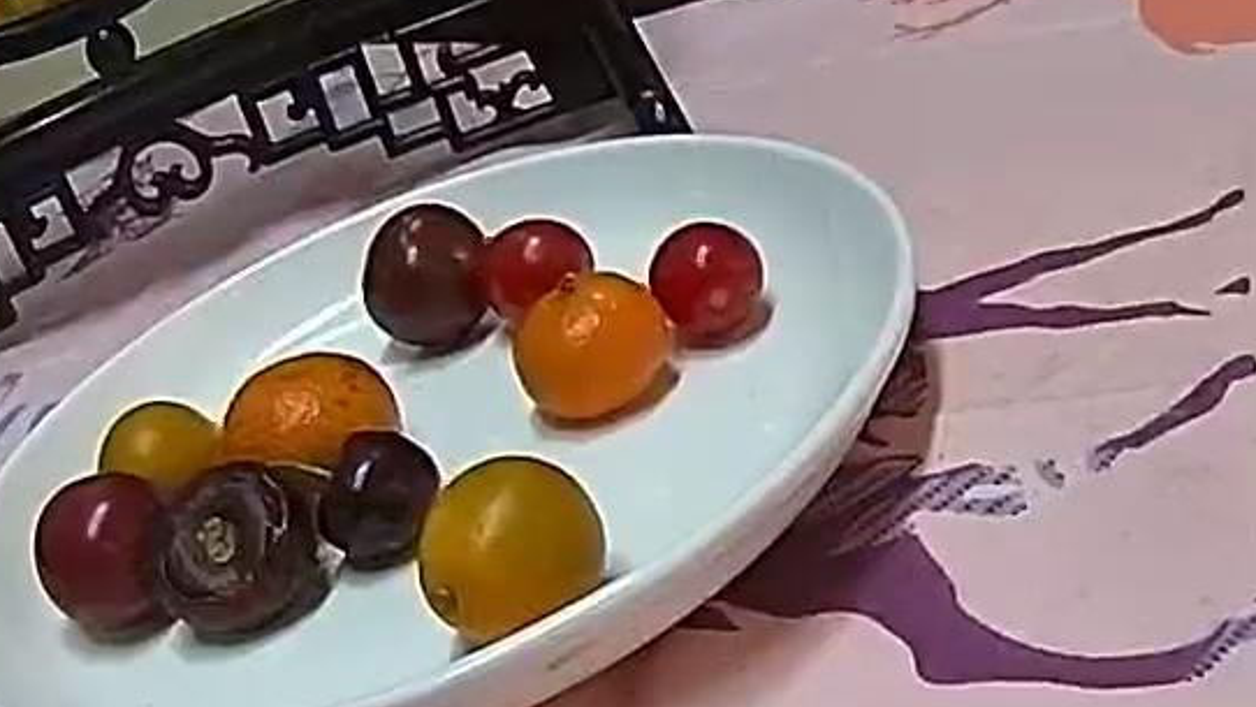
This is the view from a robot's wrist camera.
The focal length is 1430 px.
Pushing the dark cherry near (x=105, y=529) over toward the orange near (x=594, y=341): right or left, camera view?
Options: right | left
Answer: right
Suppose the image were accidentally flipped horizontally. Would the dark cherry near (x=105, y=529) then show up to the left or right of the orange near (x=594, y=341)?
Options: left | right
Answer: right
